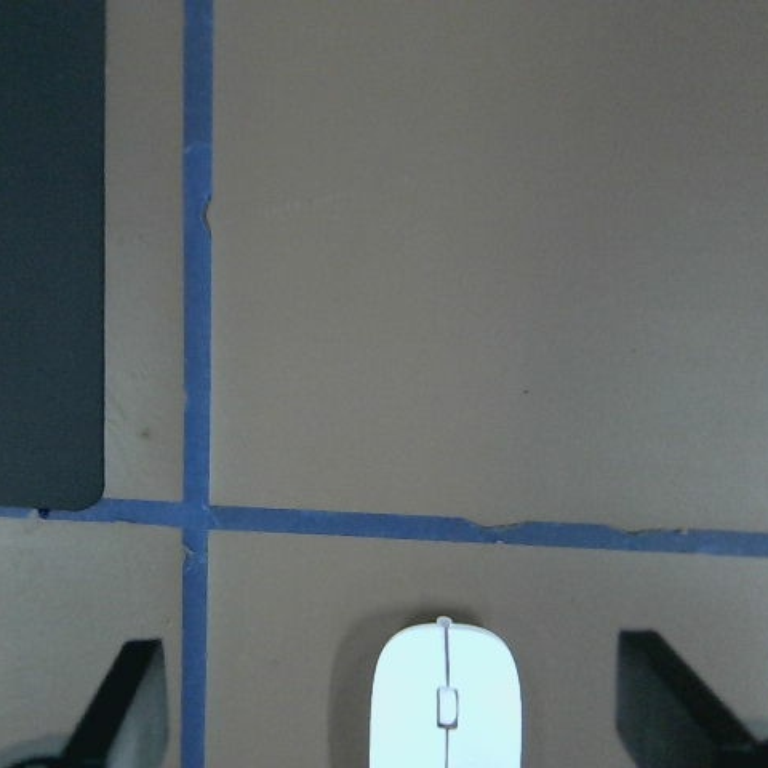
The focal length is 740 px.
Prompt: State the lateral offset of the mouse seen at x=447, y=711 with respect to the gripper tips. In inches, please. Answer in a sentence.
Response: Centering the tool tip on the mouse seen at x=447, y=711 calls for a sideways translation of 1.2 in right.

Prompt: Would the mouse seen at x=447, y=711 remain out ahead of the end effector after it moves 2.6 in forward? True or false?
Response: True

